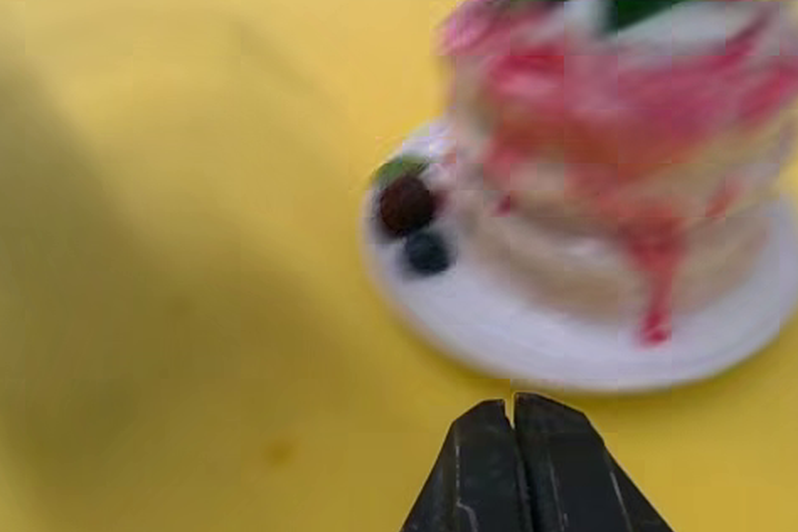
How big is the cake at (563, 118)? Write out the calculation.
Real span ≈ 7.8 cm
Edge pixels: (448, 83), (775, 183)
Span in the image = √((775 - 448)² + (183 - 83)²) = 342 px
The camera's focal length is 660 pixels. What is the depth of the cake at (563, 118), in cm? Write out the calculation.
Depth = focal length · real span / span in the image = 660 · 7.8 / 342 = 15.1 cm
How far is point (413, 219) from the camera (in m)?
0.18
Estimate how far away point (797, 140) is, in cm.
14.4
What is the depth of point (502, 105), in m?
0.14
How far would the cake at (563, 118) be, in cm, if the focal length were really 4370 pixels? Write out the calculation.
Depth = focal length · real span / span in the image = 4370 · 7.8 / 342 = 99.7 cm
